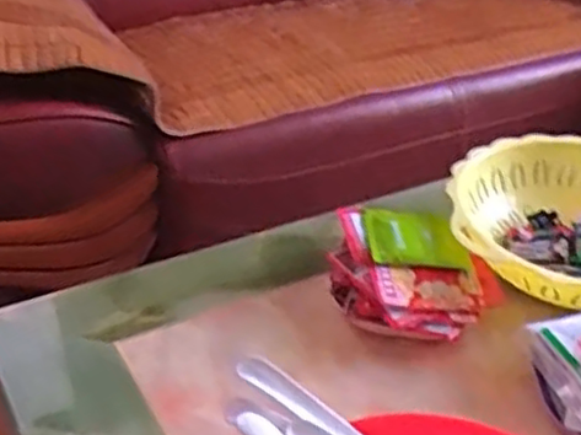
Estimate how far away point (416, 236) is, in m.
0.707
